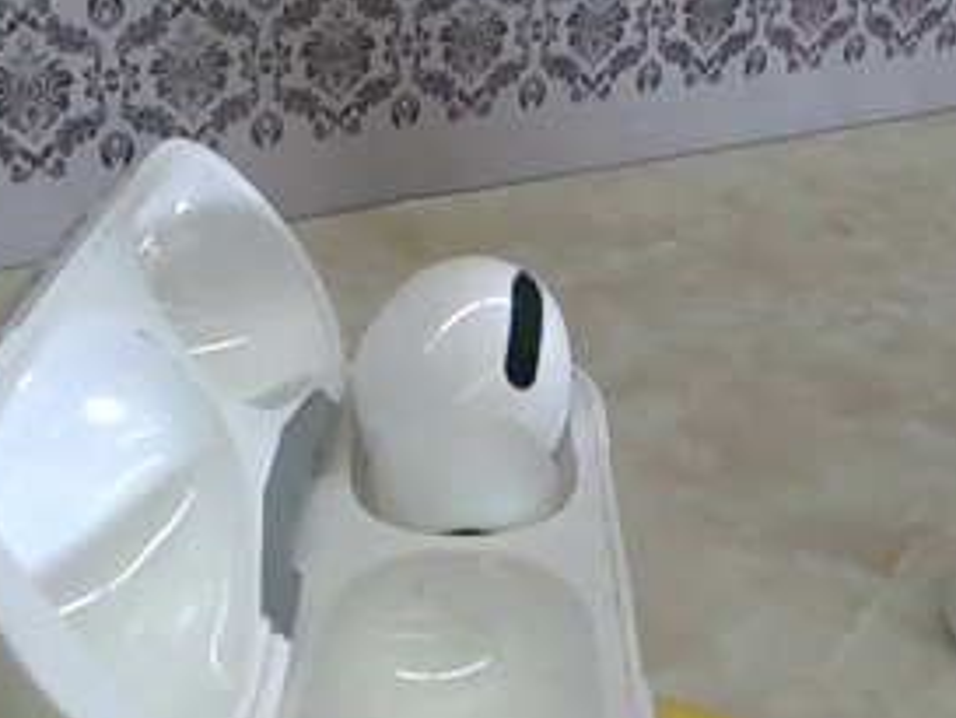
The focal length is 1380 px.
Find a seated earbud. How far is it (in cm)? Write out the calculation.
Location: (463, 359)
Opposite edges: (351, 394), (569, 394)
Span in pixels = 569 - 351 = 218 px
True span ≈ 1.5 cm
Distance from the camera = focal length × true span / span in pixels = 1380 × 1.5 / 218 = 9.5 cm
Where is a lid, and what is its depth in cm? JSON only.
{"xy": [75, 593], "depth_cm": 6.4}
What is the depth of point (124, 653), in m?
0.064
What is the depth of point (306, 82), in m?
0.545
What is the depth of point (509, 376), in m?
0.090
